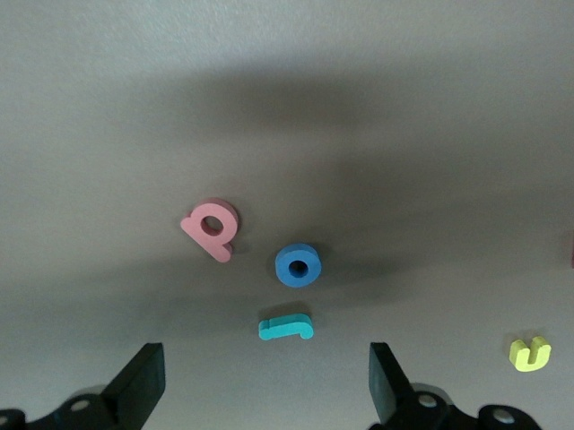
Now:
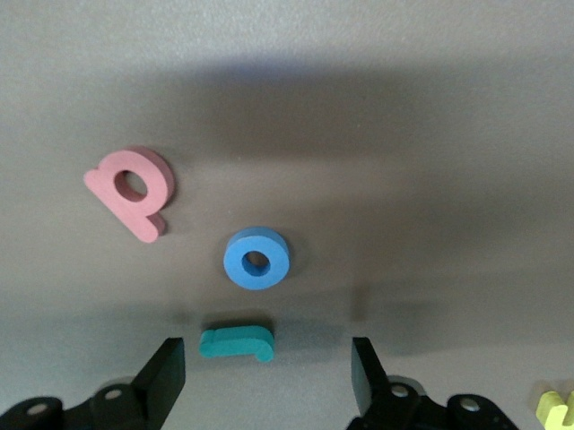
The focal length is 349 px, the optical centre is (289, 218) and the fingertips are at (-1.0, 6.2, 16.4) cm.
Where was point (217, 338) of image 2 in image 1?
[271, 325]
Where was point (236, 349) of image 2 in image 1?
[286, 331]
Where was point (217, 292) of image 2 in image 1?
[271, 290]
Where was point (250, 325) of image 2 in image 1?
[294, 313]
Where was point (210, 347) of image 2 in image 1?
[267, 331]
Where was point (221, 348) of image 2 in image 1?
[275, 332]
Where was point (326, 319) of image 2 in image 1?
[349, 303]
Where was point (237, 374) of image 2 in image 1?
[286, 350]
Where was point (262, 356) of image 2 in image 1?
[305, 334]
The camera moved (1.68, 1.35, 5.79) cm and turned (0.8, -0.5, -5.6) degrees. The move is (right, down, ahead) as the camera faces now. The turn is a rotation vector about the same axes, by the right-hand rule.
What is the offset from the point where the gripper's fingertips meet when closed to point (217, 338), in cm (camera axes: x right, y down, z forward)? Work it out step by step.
Match in image 1: (271, 325)
Lens distortion: small
With the camera's turn undone = (271, 325) rotated by (-0.8, 0.5, 5.6) degrees = (263, 328)
Shift in x = 263 - 217 = 46 px
Pixels from centre = 263 - 289 = -26 px
Depth = (focal length × move right - pixels from centre × move ahead) / shift = (349 × 1.68 - (-26) × 5.79) / 46 = (586.32 - (-150.54)) / 46 = 736.86 / 46 = 16.0 cm
Right of the camera = (x - centre x) × depth / focal length = (217 - 289) × 16.0 / 349 = -3.3 cm
Down from the camera = (y - centre y) × depth / focal length = (338 - 218) × 16.0 / 349 = 5.5 cm
Offset = (right, down, depth) - fingertips = (-3.3, 5.5, 16.0) - (-1.0, 6.2, 16.4) = (-2.3, -0.7, -0.4) cm
Between the fingers? maybe
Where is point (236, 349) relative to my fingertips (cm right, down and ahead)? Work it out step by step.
Match in image 1: (286, 331)
Lens distortion: small
With the camera's turn undone = (286, 331) rotated by (-0.8, 0.5, 5.6) degrees = (278, 336)
Shift in x = 278 - 236 = 42 px
Pixels from centre = 278 - 289 = -11 px
Depth = (focal length × move right - pixels from centre × move ahead) / shift = (349 × 1.68 - (-11) × 5.79) / 42 = (586.32 - (-63.69)) / 42 = 650.01 / 42 = 15.5 cm
Right of the camera = (x - centre x) × depth / focal length = (236 - 289) × 15.5 / 349 = -2.4 cm
Down from the camera = (y - centre y) × depth / focal length = (349 - 218) × 15.5 / 349 = 5.8 cm
Offset = (right, down, depth) - fingertips = (-2.4, 5.8, 15.5) - (-1.0, 6.2, 16.4) = (-1.4, -0.4, -0.9) cm
Between the fingers? yes
